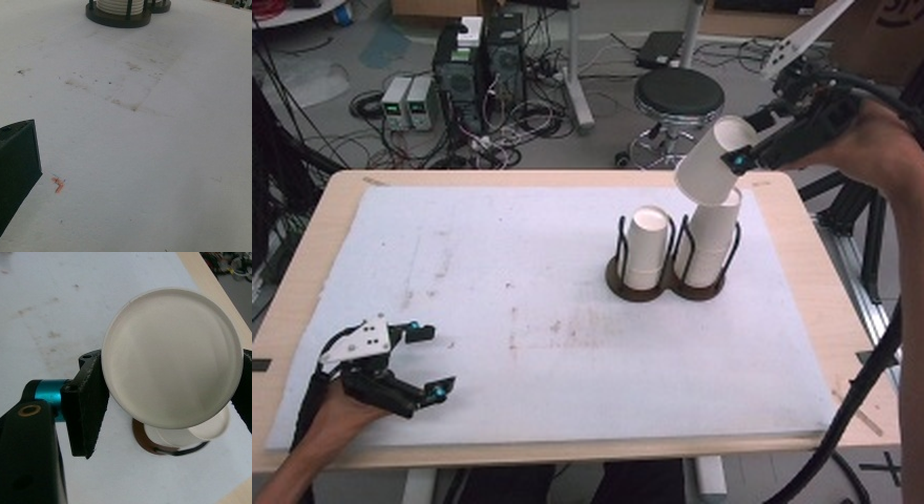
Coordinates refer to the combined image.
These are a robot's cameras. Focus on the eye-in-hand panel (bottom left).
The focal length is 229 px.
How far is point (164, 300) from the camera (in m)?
0.099
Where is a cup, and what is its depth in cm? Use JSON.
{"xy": [172, 378], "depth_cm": 9.9}
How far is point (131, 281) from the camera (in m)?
0.489
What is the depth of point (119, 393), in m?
0.098
